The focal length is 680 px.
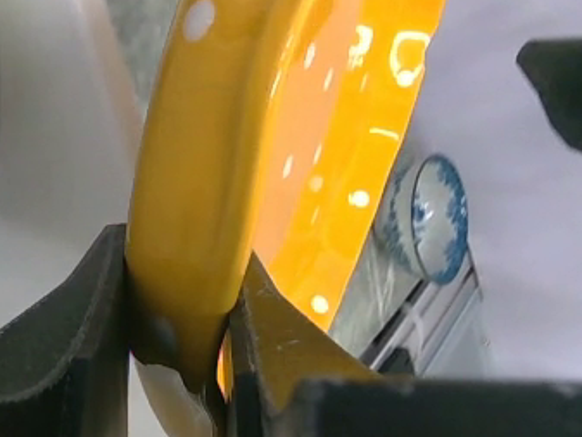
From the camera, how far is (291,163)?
0.705 feet

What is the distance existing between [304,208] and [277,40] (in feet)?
0.474

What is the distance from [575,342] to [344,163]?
0.647 m

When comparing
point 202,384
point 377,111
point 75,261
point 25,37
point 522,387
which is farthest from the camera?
point 377,111

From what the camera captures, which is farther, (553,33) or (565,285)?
(565,285)

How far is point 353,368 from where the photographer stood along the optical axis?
8.0 cm

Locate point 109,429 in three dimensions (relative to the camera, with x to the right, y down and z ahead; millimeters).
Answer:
(-29, 34, 109)

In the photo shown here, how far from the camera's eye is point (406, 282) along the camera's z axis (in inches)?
27.60

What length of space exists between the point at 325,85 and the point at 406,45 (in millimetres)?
51

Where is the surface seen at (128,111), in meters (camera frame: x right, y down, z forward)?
(-0.048, -0.032, 0.194)

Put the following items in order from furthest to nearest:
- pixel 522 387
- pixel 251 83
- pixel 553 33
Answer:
1. pixel 553 33
2. pixel 251 83
3. pixel 522 387

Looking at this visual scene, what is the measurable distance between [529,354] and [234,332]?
0.812 metres

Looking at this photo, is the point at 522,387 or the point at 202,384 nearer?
the point at 522,387

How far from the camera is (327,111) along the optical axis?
0.762ft

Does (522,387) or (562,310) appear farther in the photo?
(562,310)

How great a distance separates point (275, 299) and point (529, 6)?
2.067 feet

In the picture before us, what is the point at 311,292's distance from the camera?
0.253m

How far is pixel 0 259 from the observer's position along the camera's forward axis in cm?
22.6

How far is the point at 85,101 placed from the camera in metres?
0.190

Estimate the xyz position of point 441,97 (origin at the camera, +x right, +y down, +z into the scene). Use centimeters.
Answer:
(16.0, -13.1, 74.1)

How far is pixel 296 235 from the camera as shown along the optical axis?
0.240 m

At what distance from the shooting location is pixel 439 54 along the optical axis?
28.20 inches
